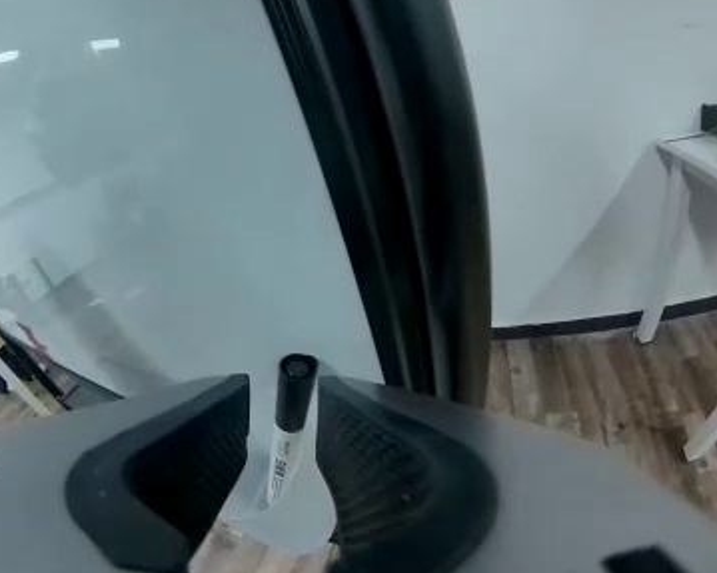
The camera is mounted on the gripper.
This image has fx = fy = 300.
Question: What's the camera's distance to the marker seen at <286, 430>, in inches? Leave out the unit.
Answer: 5.8

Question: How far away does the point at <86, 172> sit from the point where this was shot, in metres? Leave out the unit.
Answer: 0.100

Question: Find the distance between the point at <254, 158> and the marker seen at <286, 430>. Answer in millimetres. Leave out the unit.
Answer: 131

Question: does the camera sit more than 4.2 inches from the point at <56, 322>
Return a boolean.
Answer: true

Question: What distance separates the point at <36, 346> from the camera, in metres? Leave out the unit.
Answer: 0.366

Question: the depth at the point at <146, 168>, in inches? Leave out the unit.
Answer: 3.7

